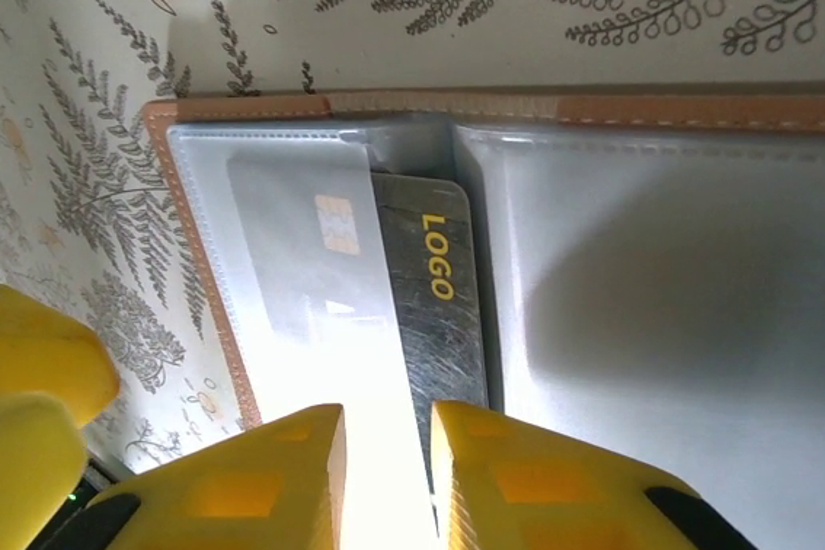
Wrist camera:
Q1. How much should the hand move up or down, in its own frame, to line up with the thin credit card seen at (425, 220)? Report lengths in inches.
A1. Up 1.3 in.

Q2. How far is the thin credit card seen at (425, 220) laterally from where the fingertips are? Report lengths in inches.
A2. Right 0.2 in.

Q3. How far ahead along the tool axis is the thin credit card seen at (425, 220) from the TCP? Report lengths in inches.
A3. Approximately 0.5 in.

